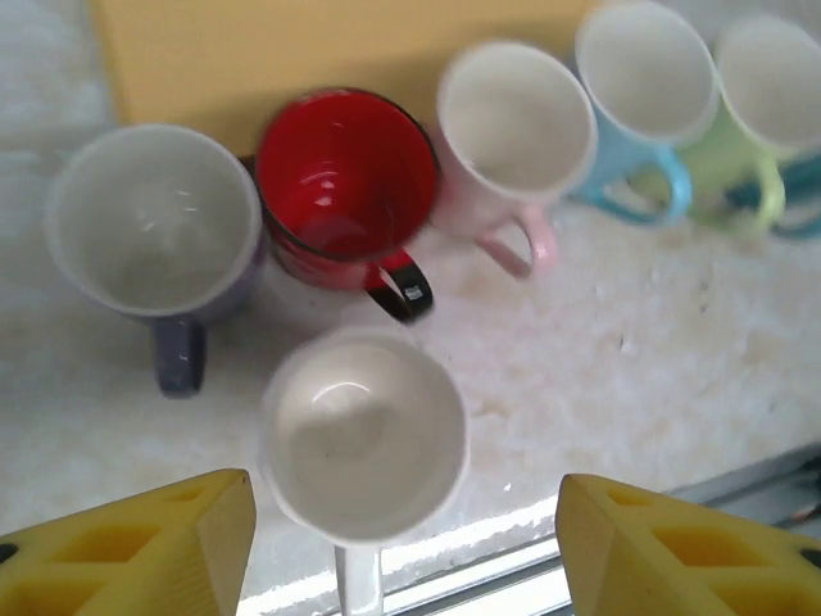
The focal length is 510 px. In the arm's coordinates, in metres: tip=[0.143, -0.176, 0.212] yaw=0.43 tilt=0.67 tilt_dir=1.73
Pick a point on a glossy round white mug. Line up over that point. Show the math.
Glossy round white mug: pixel (363, 438)
Where the gripper would land: (338, 444)
Error right in the image: about 0.011 m
Error up in the image: about 0.003 m
Image right, in the arm's axes = (cos(yaw), sin(yaw)) = (cos(0.43), sin(0.43)) = (0.909, 0.417)
Image up, in the arm's axes = (-sin(yaw), cos(yaw)) = (-0.417, 0.909)
Move = error right * image right + error up * image up = 0.011 * (0.909, 0.417) + 0.003 * (-0.417, 0.909) = (0.009, 0.007) m
Goal = tip + move = (0.143, -0.176) + (0.009, 0.007) = (0.152, -0.169) m
Distance to move = sqrt(0.009^2 + 0.007^2) = 0.011 m
Lined up to begin with (within 0.02 m)? 0.011 < 0.02, so yes
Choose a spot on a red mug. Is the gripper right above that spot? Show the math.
Red mug: pixel (344, 180)
Where the gripper would land: (338, 444)
Error right in the image: about 0.002 m
Error up in the image: about 0.149 m
Image right, in the arm's axes = (cos(yaw), sin(yaw)) = (cos(0.43), sin(0.43)) = (0.909, 0.417)
Image up, in the arm's axes = (-sin(yaw), cos(yaw)) = (-0.417, 0.909)
Move = error right * image right + error up * image up = 0.002 * (0.909, 0.417) + 0.149 * (-0.417, 0.909) = (-0.060, 0.136) m
Goal = tip + move = (0.143, -0.176) + (-0.060, 0.136) = (0.083, -0.040) m
Distance to move = sqrt((-0.060)^2 + 0.136^2) = 0.149 m
Lined up (within 0.02 m)? 0.149 >= 0.02, so no
